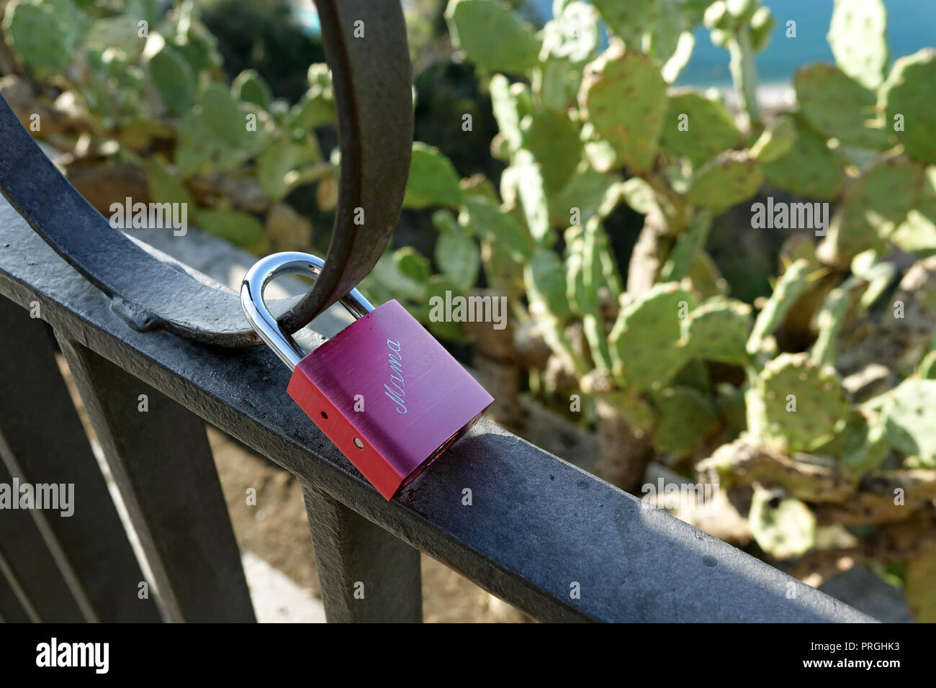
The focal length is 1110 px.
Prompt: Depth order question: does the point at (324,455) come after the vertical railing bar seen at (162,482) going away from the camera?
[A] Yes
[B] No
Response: B

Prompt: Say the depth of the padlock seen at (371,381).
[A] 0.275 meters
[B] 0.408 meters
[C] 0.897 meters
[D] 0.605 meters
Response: A

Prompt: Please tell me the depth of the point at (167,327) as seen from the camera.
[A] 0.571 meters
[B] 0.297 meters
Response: B

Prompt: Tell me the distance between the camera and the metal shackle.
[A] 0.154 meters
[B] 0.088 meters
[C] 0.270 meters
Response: C

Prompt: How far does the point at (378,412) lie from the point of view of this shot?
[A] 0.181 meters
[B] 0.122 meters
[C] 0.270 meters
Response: C

